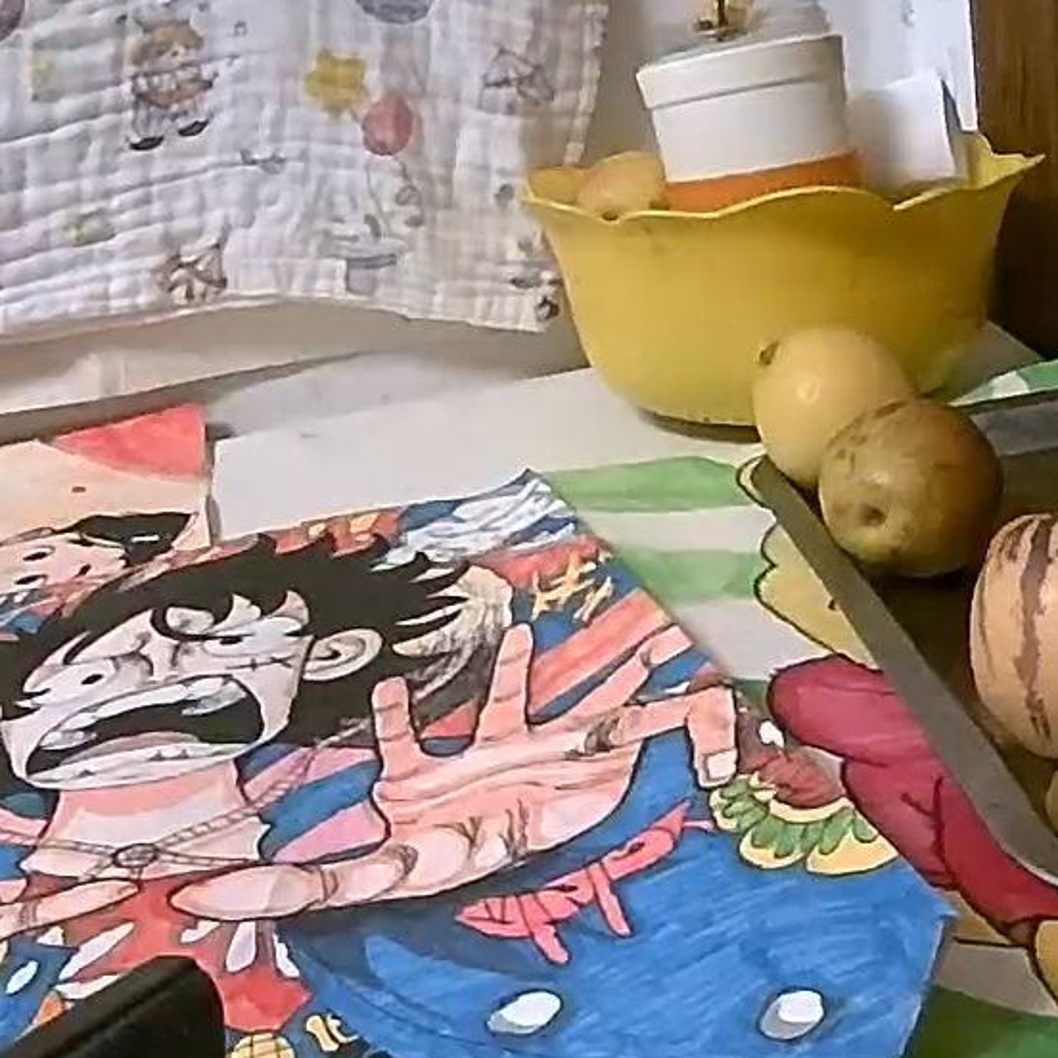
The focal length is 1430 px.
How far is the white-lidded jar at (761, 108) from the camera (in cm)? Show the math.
Actual span ≈ 7.6 cm
Endpoints: (654, 126), (847, 94)
Span in the image = sqrt((847 - 654)^2 + (126 - 94)^2) = 196 px
Distance = focal length * actual span / span in the image = 1430 * 7.6 / 196 = 55.4 cm
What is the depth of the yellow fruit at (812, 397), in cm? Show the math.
Actual span ≈ 5.0 cm
Endpoints: (763, 442), (875, 341)
Span in the image = sqrt((875 - 763)^2 + (442 - 341)^2) = 151 px
Distance = focal length * actual span / span in the image = 1430 * 5.0 / 151 = 47.4 cm
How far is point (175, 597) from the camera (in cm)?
46.1
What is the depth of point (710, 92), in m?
0.514
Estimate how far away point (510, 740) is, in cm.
34.2
